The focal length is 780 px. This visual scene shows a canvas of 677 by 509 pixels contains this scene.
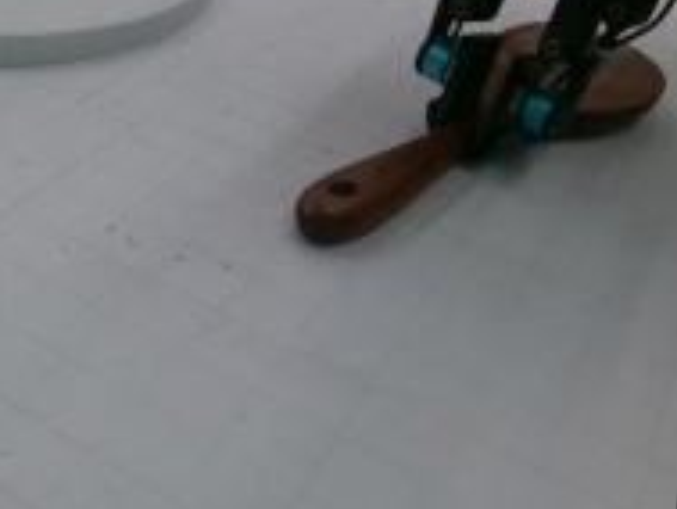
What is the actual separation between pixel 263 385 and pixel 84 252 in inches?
2.83

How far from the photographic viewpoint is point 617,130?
1.157 ft

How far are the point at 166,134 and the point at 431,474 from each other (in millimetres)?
163

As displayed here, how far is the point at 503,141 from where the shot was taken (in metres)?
0.327

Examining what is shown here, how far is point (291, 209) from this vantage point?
0.873ft

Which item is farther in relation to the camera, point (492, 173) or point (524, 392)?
point (492, 173)

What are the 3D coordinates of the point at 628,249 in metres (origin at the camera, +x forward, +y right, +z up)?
(0.285, 0.099, 0.001)

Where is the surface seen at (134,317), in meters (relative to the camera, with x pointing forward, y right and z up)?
(0.213, -0.058, -0.018)

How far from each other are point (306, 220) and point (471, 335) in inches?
2.46

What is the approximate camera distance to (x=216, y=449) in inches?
7.23

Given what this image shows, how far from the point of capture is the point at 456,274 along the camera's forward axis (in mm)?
255

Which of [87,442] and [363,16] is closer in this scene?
[87,442]

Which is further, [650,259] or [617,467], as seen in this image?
[650,259]

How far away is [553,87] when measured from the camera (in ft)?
0.950

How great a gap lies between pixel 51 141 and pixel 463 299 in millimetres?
152

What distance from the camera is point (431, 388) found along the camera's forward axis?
214 millimetres

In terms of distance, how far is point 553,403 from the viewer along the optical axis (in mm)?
219

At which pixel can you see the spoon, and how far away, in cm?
(370, 195), 26.1 cm
